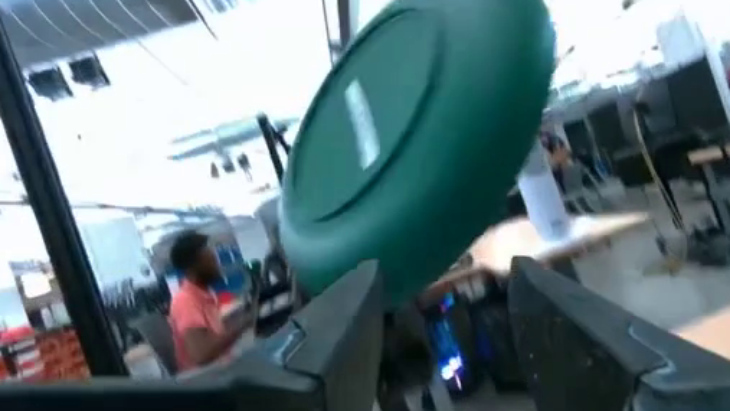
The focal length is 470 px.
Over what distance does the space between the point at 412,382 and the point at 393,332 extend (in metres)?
0.08

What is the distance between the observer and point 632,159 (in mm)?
3837

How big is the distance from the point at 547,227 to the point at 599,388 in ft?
7.46

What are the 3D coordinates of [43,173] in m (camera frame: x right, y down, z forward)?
(-0.431, -0.043, 0.662)

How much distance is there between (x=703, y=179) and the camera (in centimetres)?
325.5

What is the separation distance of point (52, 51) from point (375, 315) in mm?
2830

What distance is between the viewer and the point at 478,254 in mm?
2572

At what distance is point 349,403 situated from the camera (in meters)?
0.07

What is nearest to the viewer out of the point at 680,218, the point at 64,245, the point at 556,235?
the point at 64,245

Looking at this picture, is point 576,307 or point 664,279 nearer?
point 576,307

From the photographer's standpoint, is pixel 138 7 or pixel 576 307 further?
pixel 138 7

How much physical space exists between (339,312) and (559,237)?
7.548 ft

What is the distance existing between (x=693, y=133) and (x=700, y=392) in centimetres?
406.4

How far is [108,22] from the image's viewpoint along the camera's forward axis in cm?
231.6

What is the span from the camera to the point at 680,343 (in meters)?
0.06

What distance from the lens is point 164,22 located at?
2.44m

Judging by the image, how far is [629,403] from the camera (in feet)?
0.20

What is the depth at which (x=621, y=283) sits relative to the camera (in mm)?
3835

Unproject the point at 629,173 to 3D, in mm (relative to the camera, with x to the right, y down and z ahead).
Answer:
(2305, -276, 3885)

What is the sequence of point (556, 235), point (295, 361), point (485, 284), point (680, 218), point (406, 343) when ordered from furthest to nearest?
point (680, 218)
point (485, 284)
point (556, 235)
point (406, 343)
point (295, 361)

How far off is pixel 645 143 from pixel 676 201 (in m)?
0.67

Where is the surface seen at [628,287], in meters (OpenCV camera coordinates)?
(2.168, 0.675, 3.676)

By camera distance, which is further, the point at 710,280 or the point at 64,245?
the point at 710,280
